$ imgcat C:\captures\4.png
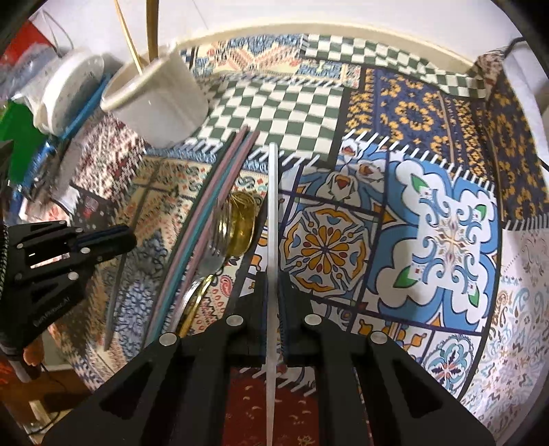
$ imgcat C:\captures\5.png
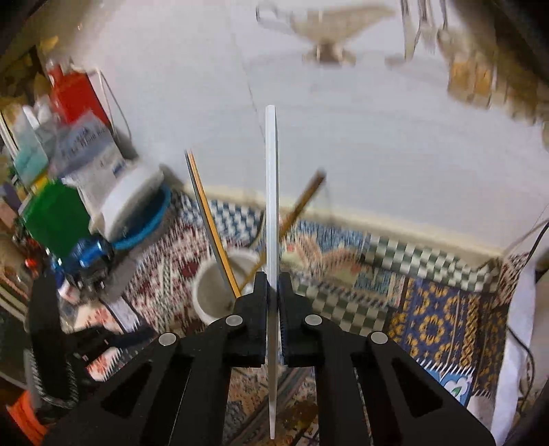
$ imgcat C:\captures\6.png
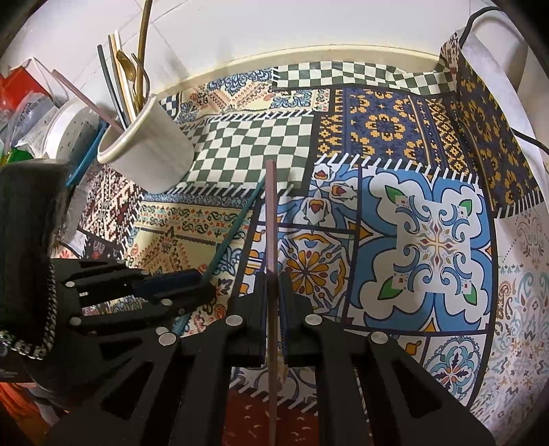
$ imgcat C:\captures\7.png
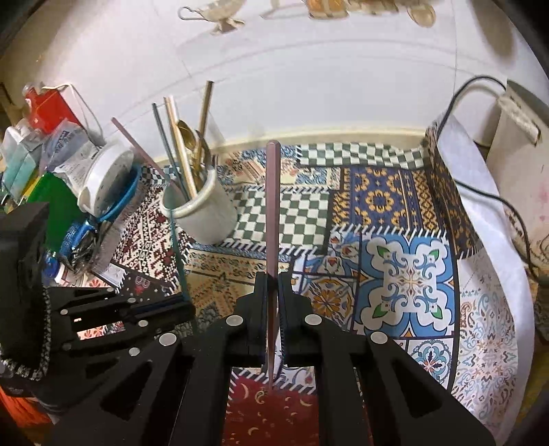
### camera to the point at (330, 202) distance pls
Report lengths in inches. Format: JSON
{"answer_in": 11.7}

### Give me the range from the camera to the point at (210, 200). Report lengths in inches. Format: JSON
{"answer_in": 10.2}

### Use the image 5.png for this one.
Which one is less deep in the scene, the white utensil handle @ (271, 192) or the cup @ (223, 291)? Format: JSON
{"answer": "white utensil handle"}

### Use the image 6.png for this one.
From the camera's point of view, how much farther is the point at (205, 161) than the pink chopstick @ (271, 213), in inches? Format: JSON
{"answer_in": 3.3}

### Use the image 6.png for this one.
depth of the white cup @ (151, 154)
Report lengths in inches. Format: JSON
{"answer_in": 7.1}

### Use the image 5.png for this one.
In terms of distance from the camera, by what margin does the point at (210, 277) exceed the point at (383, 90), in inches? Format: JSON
{"answer_in": 3.5}

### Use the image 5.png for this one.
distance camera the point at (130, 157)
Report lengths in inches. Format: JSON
{"answer_in": 18.3}

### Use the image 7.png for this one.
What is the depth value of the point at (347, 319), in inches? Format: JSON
{"answer_in": 8.0}

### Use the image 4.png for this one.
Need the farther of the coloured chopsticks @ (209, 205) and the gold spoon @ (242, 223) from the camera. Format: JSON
{"answer": "coloured chopsticks"}

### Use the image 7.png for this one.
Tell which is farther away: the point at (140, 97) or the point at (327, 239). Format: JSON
{"answer": "point at (140, 97)"}

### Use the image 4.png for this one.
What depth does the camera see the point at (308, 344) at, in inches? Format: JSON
{"answer_in": 2.6}

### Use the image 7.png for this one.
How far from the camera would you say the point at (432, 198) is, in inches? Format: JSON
{"answer_in": 9.7}

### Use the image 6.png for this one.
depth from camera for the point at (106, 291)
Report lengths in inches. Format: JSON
{"answer_in": 4.3}

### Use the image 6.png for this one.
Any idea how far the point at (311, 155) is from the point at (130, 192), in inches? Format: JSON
{"answer_in": 10.0}

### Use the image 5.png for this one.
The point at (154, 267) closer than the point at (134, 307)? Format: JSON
{"answer": false}

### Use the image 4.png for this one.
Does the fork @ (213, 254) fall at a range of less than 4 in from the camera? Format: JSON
{"answer": false}

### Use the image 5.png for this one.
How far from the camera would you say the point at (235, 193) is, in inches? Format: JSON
{"answer_in": 15.2}

